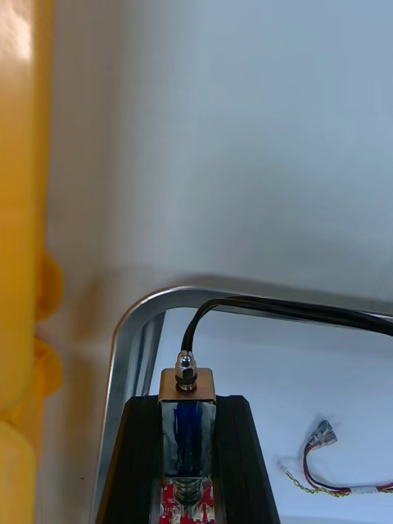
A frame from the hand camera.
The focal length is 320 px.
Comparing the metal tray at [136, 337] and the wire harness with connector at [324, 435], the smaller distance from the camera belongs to the metal tray.
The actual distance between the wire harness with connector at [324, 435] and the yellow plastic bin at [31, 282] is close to 23.7 cm.
